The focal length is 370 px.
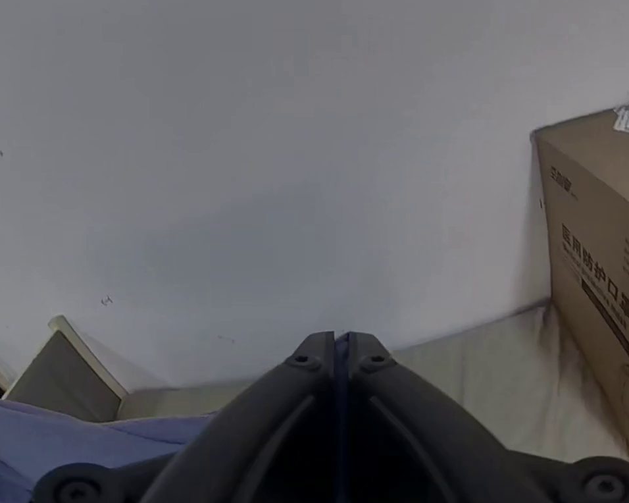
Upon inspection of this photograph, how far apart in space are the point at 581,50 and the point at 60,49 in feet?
3.918

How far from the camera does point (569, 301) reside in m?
0.780

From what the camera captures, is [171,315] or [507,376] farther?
[171,315]

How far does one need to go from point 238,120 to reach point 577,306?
87.7cm

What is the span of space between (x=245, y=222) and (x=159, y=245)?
25.4 cm

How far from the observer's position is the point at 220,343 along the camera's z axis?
1097 millimetres

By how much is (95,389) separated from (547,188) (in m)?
1.524

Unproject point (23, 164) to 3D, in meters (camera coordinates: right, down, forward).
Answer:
(-0.825, -0.200, 0.835)

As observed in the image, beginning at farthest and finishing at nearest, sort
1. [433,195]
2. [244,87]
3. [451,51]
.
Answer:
[433,195]
[244,87]
[451,51]

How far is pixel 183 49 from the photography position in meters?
0.665

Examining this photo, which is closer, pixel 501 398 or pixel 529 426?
pixel 529 426

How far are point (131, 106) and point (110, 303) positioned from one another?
0.625 m

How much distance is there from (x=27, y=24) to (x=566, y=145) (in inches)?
50.04

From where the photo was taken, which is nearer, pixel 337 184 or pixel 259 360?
pixel 337 184

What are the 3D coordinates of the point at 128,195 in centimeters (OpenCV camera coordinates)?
(-46.4, -12.4, 85.6)

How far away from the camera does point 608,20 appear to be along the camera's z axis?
52.7 centimetres

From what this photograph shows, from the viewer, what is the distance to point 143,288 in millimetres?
1012

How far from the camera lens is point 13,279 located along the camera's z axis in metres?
1.072

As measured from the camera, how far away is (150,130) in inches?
30.10

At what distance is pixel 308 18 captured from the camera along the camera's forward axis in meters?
0.618

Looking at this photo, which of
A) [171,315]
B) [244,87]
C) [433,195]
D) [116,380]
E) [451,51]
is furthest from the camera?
[116,380]

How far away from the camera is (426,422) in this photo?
0.070m

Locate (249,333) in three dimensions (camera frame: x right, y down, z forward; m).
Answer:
(-0.187, 0.238, 1.061)
